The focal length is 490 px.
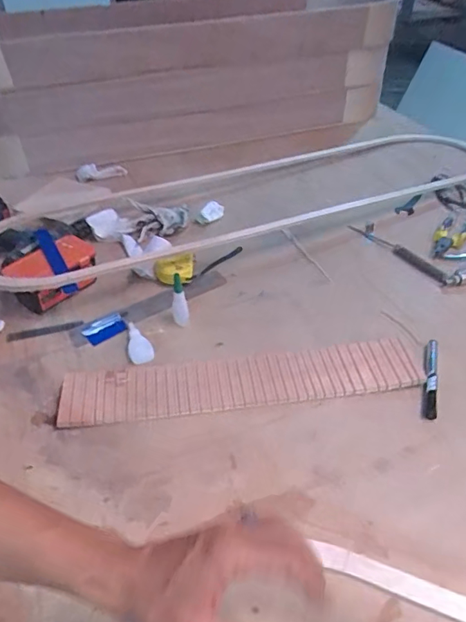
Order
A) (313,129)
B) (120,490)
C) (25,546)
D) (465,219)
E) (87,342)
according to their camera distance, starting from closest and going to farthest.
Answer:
(25,546) → (120,490) → (87,342) → (465,219) → (313,129)

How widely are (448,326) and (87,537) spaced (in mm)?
612

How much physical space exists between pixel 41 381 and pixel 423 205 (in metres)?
0.80

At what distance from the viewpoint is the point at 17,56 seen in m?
1.08

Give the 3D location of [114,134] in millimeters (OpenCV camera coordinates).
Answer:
(-265, -397, 1106)

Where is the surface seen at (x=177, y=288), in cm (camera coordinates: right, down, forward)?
(-8.4, -3.5, 75.6)

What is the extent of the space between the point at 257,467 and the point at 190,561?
10.25 inches

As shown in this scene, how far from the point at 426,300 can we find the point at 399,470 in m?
0.32

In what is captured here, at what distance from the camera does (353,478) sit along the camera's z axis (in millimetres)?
596

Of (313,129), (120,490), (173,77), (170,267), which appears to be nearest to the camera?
(120,490)

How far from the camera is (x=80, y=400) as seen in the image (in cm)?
67.6

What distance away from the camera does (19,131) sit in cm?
112.7

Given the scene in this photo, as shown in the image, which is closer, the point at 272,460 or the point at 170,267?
the point at 272,460

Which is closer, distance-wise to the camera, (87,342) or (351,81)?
(87,342)

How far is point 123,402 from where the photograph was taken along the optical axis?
26.56 inches

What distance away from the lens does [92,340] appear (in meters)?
0.78

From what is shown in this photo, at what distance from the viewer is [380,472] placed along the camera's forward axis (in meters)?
0.60

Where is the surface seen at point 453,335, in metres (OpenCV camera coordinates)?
(0.338, 0.038, 0.755)

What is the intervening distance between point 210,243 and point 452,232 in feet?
1.47

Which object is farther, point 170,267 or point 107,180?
point 107,180

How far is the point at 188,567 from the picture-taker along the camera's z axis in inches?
13.84

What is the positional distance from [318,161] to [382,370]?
0.63m

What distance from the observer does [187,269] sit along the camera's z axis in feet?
2.81
